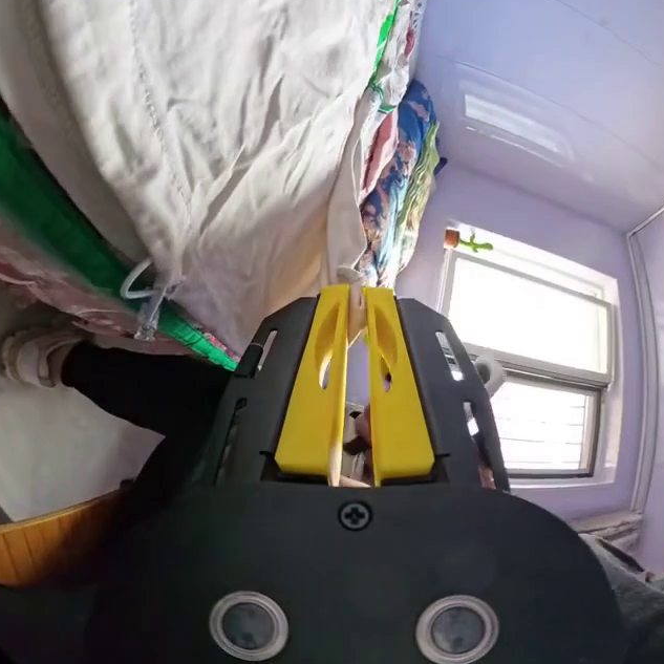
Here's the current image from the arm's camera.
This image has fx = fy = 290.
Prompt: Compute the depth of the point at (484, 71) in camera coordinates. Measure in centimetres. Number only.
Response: 118.9

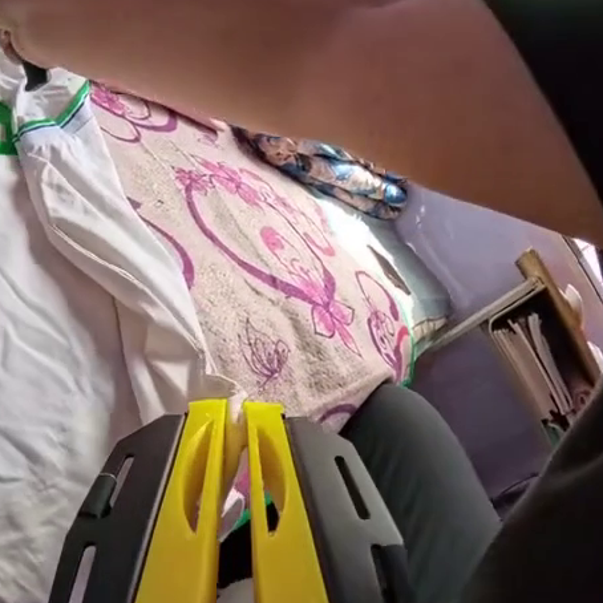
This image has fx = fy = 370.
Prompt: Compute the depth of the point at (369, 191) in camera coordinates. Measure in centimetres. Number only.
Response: 120.7

